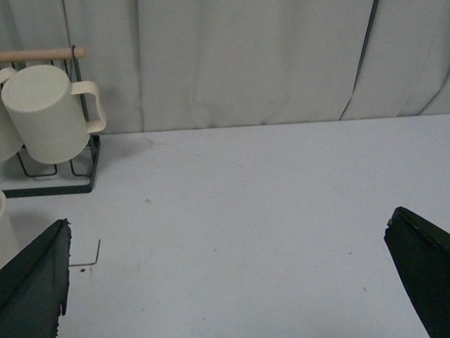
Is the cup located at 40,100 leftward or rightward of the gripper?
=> Confirmed: left.
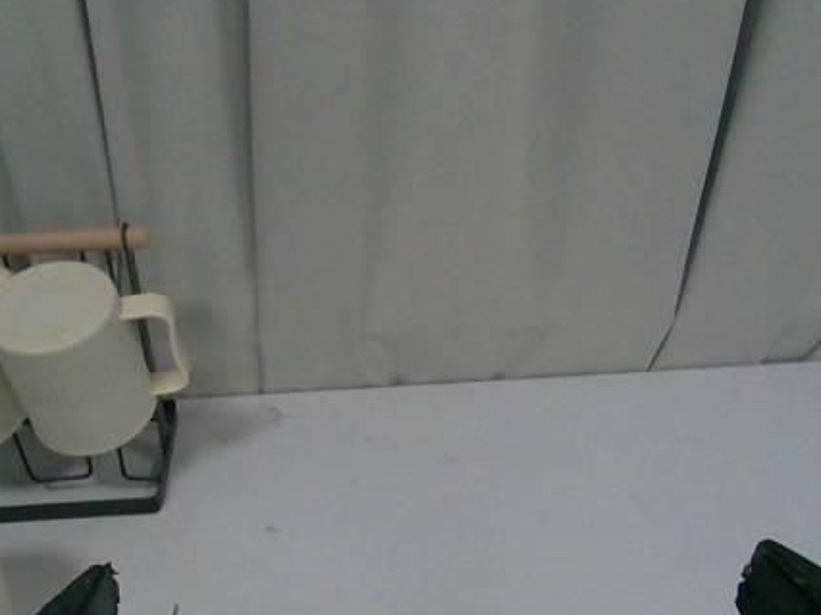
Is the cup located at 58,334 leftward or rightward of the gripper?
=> Confirmed: left.
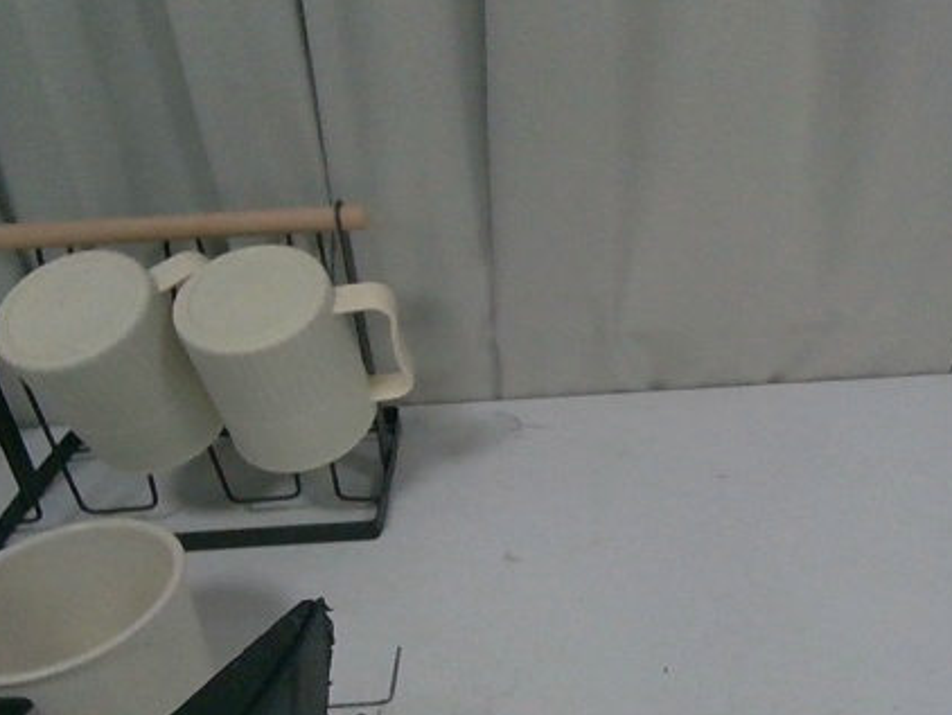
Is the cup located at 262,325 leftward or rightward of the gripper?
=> Confirmed: left.
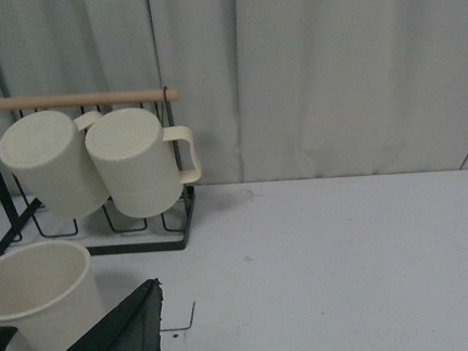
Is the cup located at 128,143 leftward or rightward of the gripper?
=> Confirmed: left.
